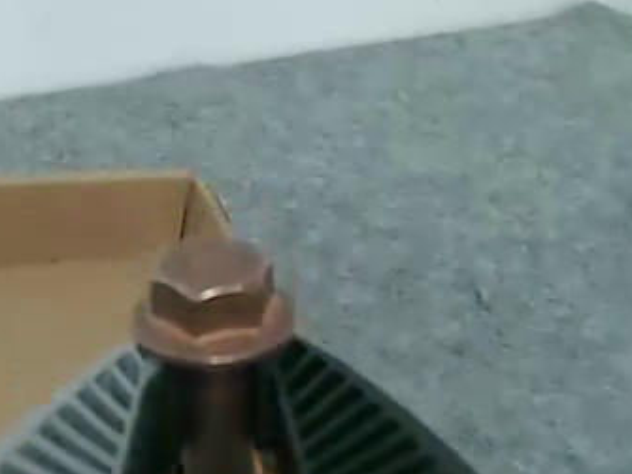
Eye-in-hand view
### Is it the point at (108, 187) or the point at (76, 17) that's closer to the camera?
the point at (108, 187)

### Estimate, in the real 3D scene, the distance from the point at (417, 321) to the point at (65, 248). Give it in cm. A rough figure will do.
16 centimeters

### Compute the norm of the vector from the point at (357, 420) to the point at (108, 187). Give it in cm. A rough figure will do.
26 centimeters

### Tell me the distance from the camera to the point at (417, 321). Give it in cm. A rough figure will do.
38 centimeters

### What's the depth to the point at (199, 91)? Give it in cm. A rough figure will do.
50 centimeters

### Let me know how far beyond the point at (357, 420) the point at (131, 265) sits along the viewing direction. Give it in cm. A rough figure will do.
26 centimeters

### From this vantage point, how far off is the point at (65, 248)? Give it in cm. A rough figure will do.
36 centimeters

